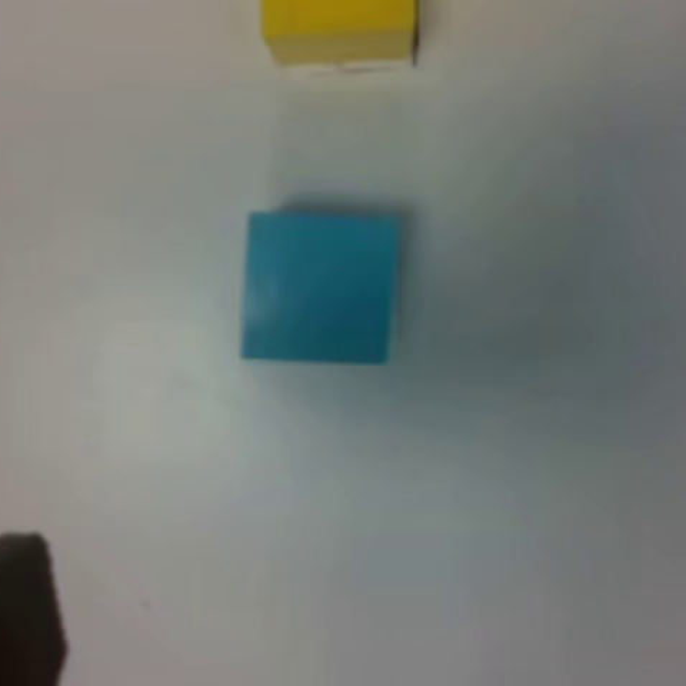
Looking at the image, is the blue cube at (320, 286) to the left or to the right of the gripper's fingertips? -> left
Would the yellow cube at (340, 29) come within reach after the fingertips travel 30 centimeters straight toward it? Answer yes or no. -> yes
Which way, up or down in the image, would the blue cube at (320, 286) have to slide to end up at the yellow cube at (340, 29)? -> up
